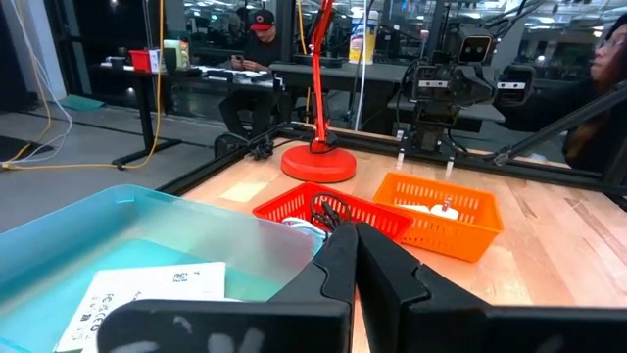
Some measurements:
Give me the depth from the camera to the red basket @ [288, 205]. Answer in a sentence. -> The red basket @ [288, 205] is at a depth of 40.6 centimetres.
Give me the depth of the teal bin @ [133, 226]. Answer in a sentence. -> The teal bin @ [133, 226] is at a depth of 38.1 centimetres.
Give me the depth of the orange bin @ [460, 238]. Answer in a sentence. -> The orange bin @ [460, 238] is at a depth of 37.4 centimetres.
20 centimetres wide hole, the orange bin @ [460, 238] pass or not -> Yes.
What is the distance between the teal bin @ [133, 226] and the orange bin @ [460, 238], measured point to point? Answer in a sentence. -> Between the teal bin @ [133, 226] and the orange bin @ [460, 238], the distance is 39.3 centimetres.
